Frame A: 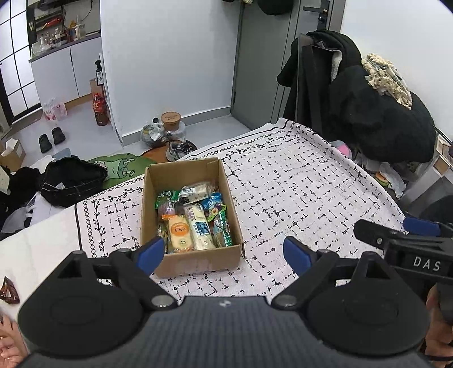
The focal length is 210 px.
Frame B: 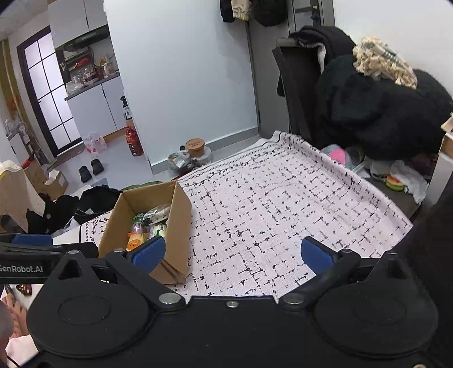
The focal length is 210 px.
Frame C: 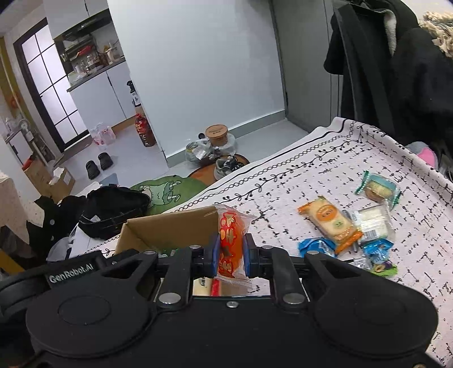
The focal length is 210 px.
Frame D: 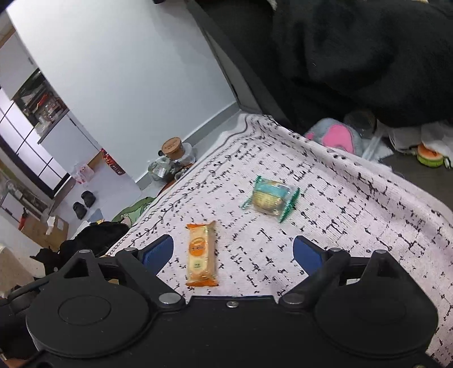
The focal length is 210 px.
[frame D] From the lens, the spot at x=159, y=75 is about 109.6 cm away.
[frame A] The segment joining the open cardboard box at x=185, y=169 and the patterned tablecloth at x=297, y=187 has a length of 27.5 cm.
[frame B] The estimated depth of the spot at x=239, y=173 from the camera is 56.7 cm.
